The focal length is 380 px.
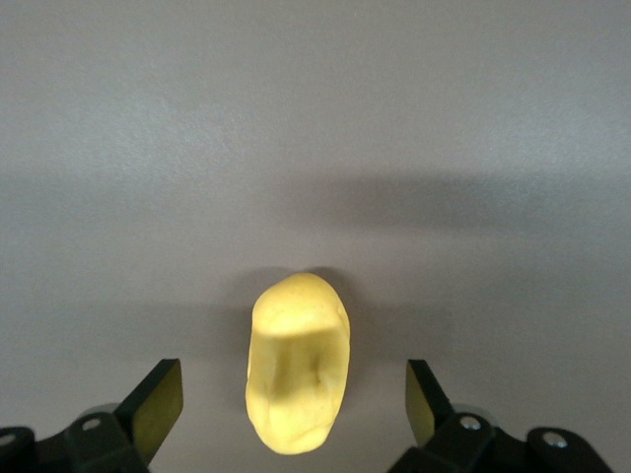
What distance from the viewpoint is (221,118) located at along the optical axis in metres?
0.20

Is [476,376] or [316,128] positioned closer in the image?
[316,128]

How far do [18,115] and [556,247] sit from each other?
0.991ft

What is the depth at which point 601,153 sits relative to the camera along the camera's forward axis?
0.656 ft

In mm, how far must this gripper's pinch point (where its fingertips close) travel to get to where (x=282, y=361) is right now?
11

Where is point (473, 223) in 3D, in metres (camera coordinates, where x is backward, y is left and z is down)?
(-0.208, -0.085, -0.010)

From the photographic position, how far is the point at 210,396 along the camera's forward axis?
0.23 metres

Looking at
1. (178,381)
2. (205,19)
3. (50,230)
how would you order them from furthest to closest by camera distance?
(50,230) > (205,19) > (178,381)

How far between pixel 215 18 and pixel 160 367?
0.17 meters

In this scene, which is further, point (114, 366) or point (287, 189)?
point (114, 366)

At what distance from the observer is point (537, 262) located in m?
0.21

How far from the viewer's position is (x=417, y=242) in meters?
0.21

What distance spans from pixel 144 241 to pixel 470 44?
0.668 ft

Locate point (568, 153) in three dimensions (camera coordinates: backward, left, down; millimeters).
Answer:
(-201, -132, -46)

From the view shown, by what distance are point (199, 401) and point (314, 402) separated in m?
0.10

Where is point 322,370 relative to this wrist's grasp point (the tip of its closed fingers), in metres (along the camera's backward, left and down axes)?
(-0.009, -0.012, -0.003)

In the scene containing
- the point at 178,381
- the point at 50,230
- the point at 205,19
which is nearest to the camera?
the point at 178,381

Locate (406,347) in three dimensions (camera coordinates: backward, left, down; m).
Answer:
(-0.221, -0.051, 0.062)

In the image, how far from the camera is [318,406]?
0.17m

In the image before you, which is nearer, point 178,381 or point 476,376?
point 178,381

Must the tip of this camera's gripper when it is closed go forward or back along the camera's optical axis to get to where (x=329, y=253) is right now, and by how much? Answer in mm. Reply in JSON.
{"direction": "forward", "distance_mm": 49}

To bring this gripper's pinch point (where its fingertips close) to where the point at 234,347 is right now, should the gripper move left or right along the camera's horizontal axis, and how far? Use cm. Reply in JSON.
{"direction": "left", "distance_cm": 3.9}

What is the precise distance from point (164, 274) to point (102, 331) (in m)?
0.05

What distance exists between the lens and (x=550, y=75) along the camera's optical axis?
0.19 meters

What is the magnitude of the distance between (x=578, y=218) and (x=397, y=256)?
0.10m

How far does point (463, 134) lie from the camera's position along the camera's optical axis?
201 mm

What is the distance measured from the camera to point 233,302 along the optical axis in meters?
0.22
